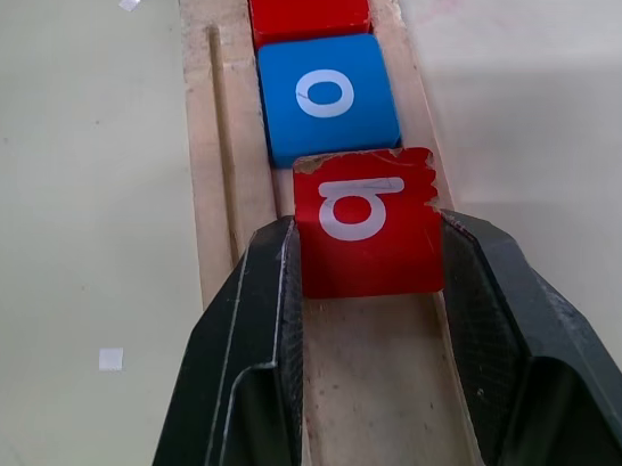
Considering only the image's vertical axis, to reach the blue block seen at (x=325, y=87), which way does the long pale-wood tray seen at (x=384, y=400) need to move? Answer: Up.
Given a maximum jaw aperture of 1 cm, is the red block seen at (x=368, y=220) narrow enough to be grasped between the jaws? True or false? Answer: False.
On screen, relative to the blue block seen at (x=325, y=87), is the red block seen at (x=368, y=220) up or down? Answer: Down.
